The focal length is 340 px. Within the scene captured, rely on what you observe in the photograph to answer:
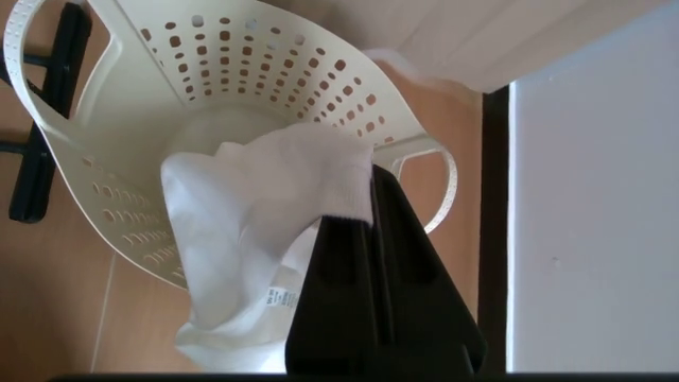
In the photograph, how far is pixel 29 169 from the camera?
58.0 cm

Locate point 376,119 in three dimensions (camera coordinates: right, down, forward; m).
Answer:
(0.062, -0.115, 0.559)

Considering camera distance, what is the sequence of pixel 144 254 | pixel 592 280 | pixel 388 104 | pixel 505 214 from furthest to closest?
pixel 505 214, pixel 592 280, pixel 388 104, pixel 144 254

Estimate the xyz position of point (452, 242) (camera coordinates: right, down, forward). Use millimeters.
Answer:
(288, 130, 867)

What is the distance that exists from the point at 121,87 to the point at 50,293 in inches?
15.77

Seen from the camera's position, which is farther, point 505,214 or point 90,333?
point 505,214

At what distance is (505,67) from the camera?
83.2 centimetres

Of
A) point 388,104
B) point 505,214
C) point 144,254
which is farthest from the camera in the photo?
point 505,214

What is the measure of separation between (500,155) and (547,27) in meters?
0.329

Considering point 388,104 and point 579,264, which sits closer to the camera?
point 388,104

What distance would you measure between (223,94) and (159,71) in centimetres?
17.6

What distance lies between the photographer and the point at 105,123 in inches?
16.99

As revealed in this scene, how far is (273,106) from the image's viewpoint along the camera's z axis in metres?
0.712

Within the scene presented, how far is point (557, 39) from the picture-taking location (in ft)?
2.324

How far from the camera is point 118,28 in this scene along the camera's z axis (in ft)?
1.280

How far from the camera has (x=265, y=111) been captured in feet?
2.380

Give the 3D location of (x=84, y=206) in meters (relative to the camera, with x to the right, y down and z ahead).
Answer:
(-0.255, 0.016, 0.347)

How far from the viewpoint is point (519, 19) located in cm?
66.7

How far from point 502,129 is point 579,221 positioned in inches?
12.59

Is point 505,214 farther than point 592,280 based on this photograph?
Yes

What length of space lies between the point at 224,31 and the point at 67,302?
0.528 meters

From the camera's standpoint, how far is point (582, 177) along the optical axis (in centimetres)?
69.8

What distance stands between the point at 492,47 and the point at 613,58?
0.224m
